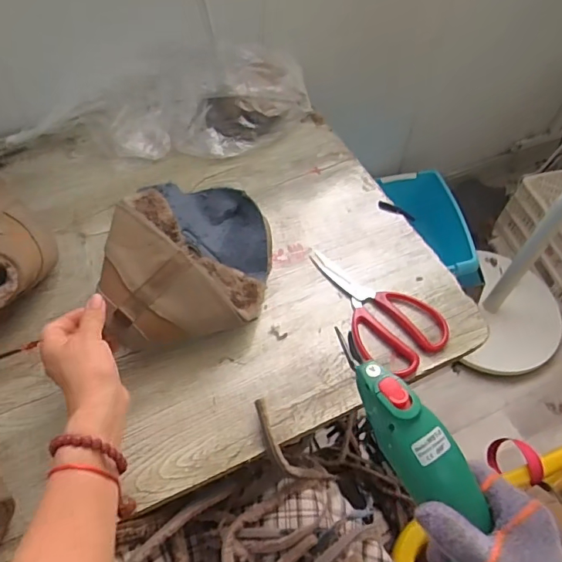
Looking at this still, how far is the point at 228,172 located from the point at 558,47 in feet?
3.778

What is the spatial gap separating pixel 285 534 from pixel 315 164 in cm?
52.2

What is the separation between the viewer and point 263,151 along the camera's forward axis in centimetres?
76.3

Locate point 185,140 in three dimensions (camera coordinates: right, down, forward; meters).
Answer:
(-0.146, -0.215, 0.751)

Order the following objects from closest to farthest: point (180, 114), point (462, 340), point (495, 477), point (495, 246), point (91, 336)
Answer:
point (495, 477) → point (91, 336) → point (462, 340) → point (180, 114) → point (495, 246)

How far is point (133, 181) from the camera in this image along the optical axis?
0.711 meters

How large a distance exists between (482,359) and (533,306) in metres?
0.183

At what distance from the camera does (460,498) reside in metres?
0.325

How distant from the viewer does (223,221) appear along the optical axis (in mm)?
654

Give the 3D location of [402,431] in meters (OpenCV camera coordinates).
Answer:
(0.080, 0.099, 0.324)

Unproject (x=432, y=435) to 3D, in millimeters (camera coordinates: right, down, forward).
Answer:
(100, 102, 323)

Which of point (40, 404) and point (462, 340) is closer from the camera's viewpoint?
point (40, 404)

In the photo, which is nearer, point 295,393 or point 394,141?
point 295,393

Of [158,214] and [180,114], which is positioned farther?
[180,114]

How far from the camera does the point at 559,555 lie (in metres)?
0.310

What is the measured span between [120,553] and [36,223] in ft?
1.237

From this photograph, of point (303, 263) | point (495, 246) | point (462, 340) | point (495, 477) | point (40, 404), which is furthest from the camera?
point (495, 246)

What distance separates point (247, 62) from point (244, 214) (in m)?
0.250

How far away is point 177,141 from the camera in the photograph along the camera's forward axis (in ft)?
2.464

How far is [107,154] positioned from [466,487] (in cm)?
65.0

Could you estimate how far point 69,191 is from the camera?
27.40 inches

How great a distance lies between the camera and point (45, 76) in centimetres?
76.8

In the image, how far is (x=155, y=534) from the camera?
18.00 inches
